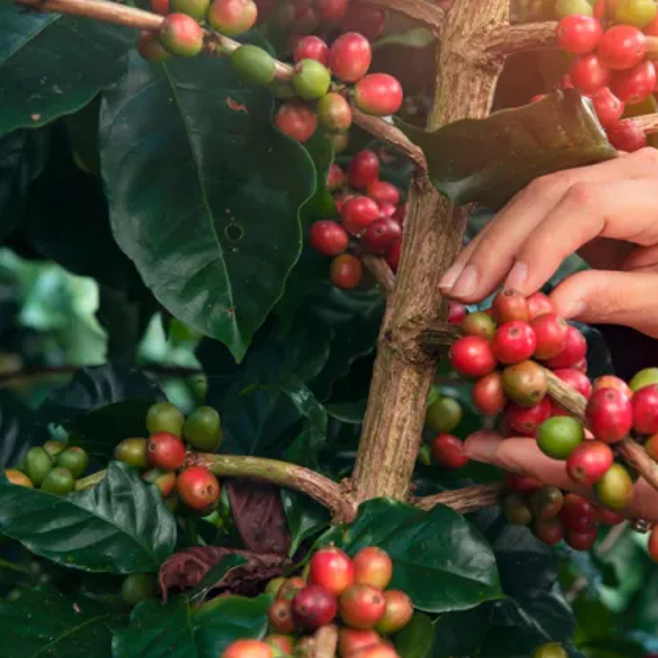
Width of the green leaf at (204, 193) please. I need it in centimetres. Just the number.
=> 8.9
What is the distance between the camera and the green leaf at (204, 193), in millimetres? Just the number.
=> 669
